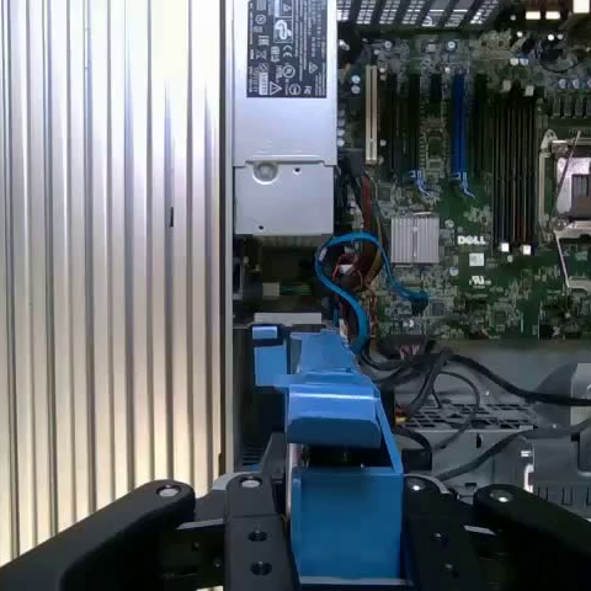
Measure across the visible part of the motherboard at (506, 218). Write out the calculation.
True size ~ 28.0 cm
Endpoints: (506, 30), (506, 336)
Size in the image = 336 - 30 = 306 px
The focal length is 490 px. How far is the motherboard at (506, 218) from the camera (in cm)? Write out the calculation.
Distance from the camera = focal length * true size / size in the image = 490 * 28.0 / 306 = 44.8 cm
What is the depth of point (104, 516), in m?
0.10
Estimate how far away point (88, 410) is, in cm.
47.2
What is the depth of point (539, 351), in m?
0.47
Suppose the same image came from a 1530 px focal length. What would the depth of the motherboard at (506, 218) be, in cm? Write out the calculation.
Distance from the camera = focal length * true size / size in the image = 1530 * 28.0 / 306 = 140.0 cm
